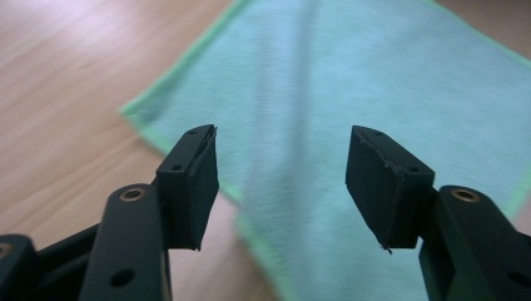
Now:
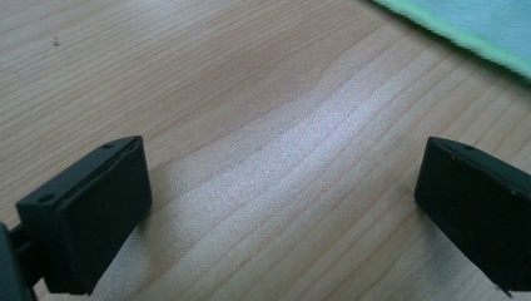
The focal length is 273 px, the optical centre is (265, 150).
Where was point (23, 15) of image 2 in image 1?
out of view
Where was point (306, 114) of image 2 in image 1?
out of view
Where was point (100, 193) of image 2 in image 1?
on the gripper
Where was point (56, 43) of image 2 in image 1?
out of view
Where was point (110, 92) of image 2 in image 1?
out of view
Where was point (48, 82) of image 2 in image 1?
out of view
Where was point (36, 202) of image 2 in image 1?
on the gripper
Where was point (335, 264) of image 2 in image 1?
out of view
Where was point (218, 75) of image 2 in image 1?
out of view
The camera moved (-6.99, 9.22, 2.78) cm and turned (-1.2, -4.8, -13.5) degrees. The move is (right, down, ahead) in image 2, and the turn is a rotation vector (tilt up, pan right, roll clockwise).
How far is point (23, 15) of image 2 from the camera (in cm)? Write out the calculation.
Same point in image 1: out of view, so can't triangulate
Depth ≈ 12.8 cm
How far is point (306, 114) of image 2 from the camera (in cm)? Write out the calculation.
Same point in image 1: out of view, so can't triangulate
Depth ≈ 11.0 cm
